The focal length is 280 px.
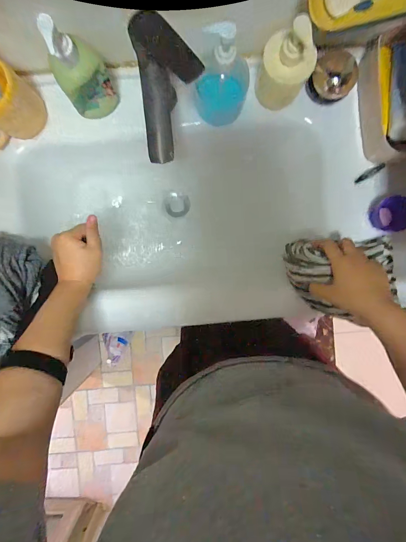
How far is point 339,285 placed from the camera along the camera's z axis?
418 millimetres

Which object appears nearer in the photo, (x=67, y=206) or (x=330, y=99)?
(x=330, y=99)

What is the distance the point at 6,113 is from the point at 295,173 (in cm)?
51.4

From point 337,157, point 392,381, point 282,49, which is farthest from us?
point 337,157

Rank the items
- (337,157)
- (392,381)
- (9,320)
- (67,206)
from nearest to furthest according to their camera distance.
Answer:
(392,381) < (9,320) < (337,157) < (67,206)

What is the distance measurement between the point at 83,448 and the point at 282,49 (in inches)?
65.61

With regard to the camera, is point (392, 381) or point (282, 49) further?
point (282, 49)

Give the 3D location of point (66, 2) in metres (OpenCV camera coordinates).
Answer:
(-0.223, -0.437, 0.450)

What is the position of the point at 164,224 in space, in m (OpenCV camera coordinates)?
(-0.086, -0.105, 0.619)

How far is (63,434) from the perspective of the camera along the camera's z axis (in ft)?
4.33

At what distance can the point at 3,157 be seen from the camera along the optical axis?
514 millimetres

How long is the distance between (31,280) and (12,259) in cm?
4.7

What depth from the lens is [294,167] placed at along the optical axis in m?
0.55

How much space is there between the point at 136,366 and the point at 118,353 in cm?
18.6

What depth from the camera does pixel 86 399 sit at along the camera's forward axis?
4.417 ft

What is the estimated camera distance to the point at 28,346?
34.4cm

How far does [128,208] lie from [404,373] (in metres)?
0.55

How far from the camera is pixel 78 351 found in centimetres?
128.4

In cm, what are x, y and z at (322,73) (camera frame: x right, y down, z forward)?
(20.2, -33.2, 46.6)

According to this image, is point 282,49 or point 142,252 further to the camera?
point 142,252

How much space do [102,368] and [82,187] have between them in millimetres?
1025

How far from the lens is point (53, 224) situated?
579 mm

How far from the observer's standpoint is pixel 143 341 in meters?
1.34
